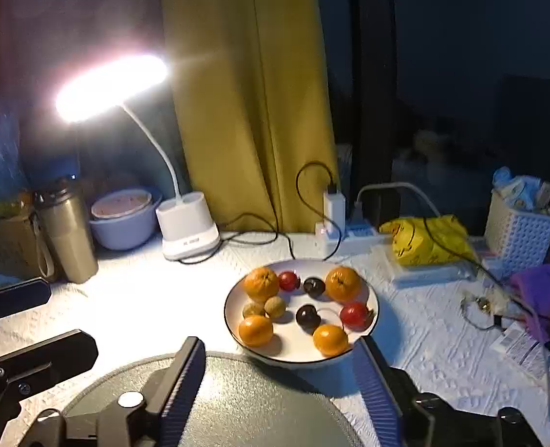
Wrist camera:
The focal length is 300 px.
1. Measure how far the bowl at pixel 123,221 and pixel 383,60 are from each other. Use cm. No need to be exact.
Looks like 51cm.
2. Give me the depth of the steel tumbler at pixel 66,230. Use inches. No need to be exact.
15in or so.
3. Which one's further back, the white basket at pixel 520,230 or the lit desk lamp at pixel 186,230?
The lit desk lamp.
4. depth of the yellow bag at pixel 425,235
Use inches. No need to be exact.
Estimated at 15in.
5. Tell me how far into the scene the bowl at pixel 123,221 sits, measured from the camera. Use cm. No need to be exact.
Around 46cm.
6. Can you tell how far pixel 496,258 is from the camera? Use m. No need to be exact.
Approximately 0.37m.
